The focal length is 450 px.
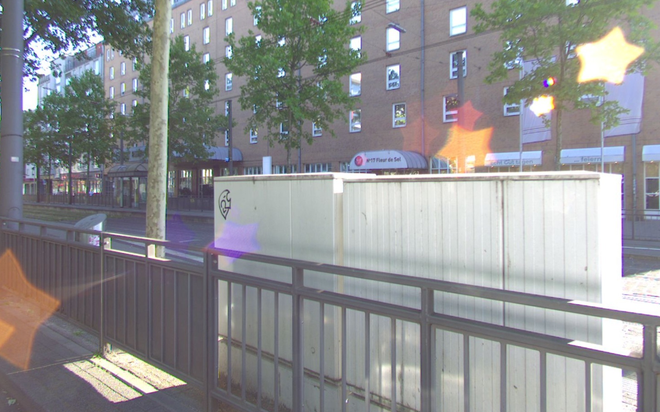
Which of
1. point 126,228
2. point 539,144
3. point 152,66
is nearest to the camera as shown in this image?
point 152,66

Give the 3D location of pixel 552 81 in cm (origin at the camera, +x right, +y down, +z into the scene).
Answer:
(681, -373, 1433)

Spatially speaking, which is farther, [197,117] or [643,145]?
[197,117]

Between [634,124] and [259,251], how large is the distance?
1724cm

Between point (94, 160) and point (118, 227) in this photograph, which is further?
point (94, 160)

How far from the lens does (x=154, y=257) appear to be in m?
9.45

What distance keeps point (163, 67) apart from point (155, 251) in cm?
672

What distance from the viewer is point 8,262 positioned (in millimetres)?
5366

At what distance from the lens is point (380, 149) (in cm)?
3363

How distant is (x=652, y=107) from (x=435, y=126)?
1145cm

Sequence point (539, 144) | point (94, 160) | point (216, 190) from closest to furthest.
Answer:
point (216, 190) < point (539, 144) < point (94, 160)

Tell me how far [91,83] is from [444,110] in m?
29.9

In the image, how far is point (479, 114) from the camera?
29.0 meters

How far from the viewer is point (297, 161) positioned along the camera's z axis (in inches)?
1523

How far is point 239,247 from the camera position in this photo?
12576mm

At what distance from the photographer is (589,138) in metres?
25.3

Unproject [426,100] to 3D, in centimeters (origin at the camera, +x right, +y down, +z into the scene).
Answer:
(651, -700, 3113)

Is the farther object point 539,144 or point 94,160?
point 94,160

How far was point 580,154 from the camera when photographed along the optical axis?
25359 mm

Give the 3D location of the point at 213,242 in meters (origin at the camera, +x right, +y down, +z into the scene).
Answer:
(-3.62, 1.10, 13.85)

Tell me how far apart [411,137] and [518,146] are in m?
7.04

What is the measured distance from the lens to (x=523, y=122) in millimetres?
22863

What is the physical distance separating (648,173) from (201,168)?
38.0 metres
